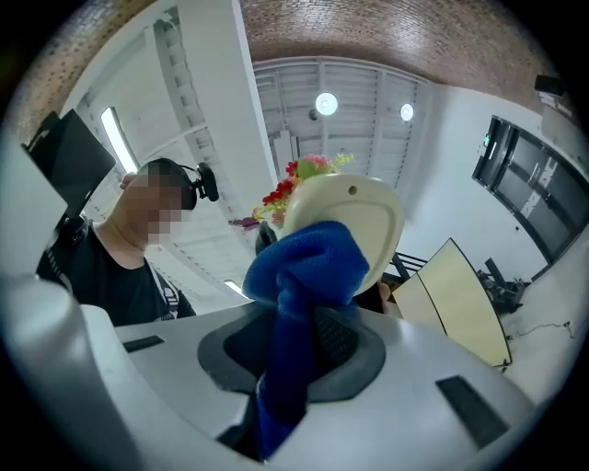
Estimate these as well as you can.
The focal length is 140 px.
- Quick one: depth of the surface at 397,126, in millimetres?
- That's 3666 millimetres.
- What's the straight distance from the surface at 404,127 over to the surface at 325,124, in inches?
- approx 129.3 inches
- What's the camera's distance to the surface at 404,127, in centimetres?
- About 365.5 centimetres.
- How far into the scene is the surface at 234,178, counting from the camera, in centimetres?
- I'd say 129.1 centimetres.
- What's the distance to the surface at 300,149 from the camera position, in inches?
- About 167.8 inches.
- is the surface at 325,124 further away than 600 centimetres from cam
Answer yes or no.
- No.
